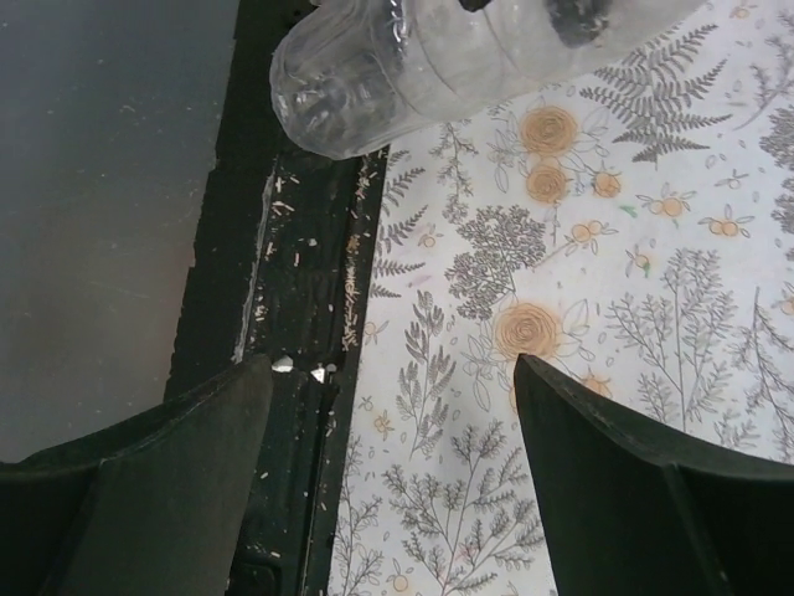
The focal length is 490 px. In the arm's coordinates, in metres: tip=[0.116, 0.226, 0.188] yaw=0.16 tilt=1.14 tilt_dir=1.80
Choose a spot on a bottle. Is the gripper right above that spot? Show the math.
Bottle: at (367, 71)
Spot straight below the gripper: (438, 402)
Gap right in the picture ≈ -0.008 m
Gap up in the picture ≈ 0.102 m
Picture right, in the arm's axes = (cos(yaw), sin(yaw)) = (cos(0.16), sin(0.16)) = (0.987, 0.159)
Picture up, in the arm's axes = (-sin(yaw), cos(yaw)) = (-0.159, 0.987)
Move = gap right × picture right + gap up × picture up = -0.008 × (0.987, 0.159) + 0.102 × (-0.159, 0.987) = (-0.024, 0.099) m
Goal = tip + move = (0.116, 0.226) + (-0.024, 0.099) = (0.092, 0.325) m
Length of the move = √((-0.024)² + 0.099²) = 0.102 m
Lined up (within 0.02 m)? 0.102 ≥ 0.02, so no
